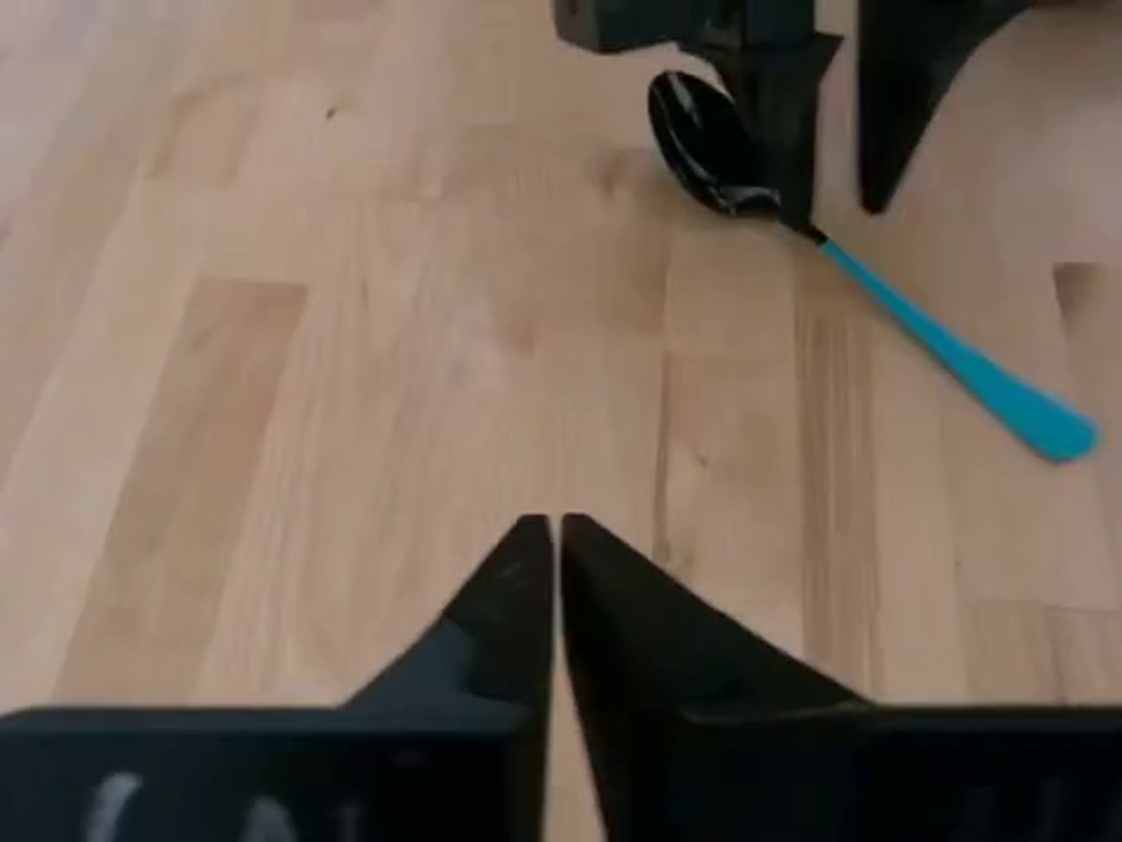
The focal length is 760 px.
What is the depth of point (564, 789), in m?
0.216
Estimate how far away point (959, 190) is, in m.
0.293
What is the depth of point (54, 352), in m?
0.296
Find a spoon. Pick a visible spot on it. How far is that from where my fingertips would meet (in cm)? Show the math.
Where the fingertips would meet: at (555, 561), depth: about 11.0 cm
Spoon: at (704, 141), depth: about 28.9 cm
Ahead = object depth - fingertip depth = 28.9 - 11.0 = 17.9 cm
Right of the fingertips: about 7.4 cm
Down from the fingertips: about -12.9 cm
Distance = sqrt(ahead^2 + right^2 + down^2) = sqrt(17.9^2 + 7.4^2 + (-12.9)^2) = 23.3 cm
